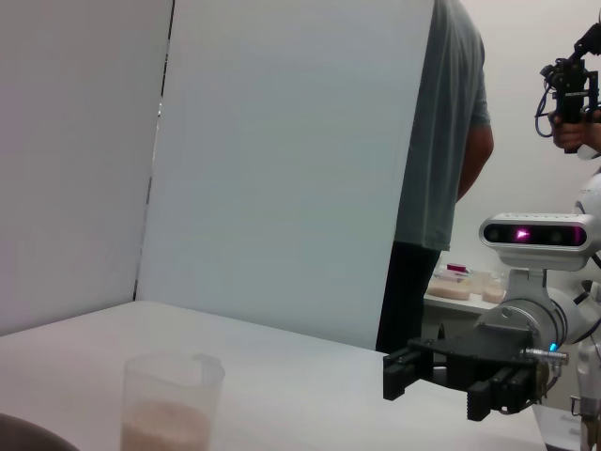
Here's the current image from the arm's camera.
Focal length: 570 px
The spot at (x=368, y=318) sits 86.1 cm from the camera.
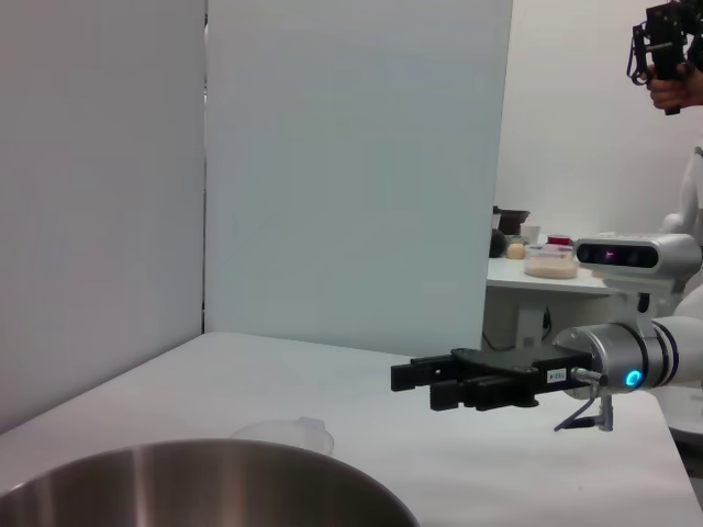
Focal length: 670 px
The spot at (x=553, y=300) sits 184.5 cm from the camera.
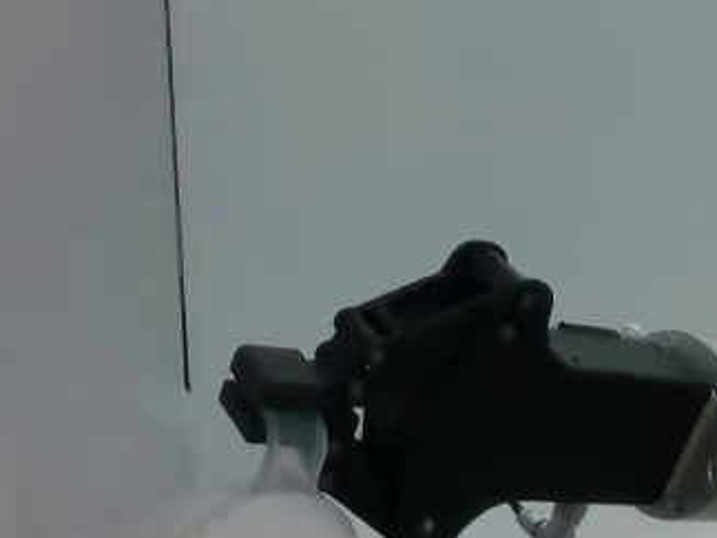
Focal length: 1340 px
The spot at (x=638, y=304) sits 87.7 cm from the camera.
